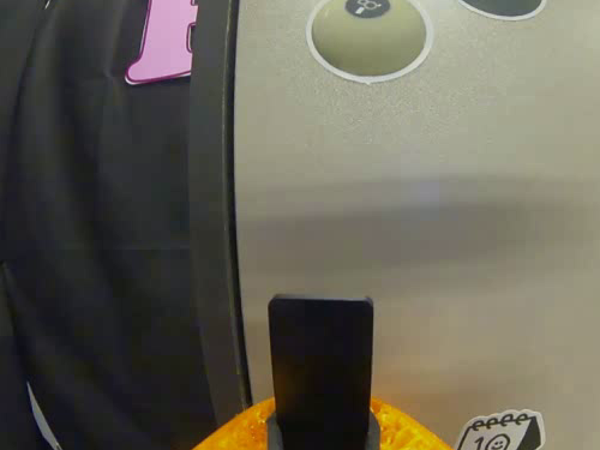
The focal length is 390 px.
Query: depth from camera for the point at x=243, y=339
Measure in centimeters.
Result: 14.2
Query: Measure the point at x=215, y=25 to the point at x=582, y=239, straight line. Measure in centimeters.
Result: 17.7
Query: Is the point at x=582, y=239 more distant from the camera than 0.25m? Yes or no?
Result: No
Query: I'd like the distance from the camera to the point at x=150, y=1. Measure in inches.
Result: 29.9
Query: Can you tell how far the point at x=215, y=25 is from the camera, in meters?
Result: 0.142
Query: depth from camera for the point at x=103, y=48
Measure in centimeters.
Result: 78.7
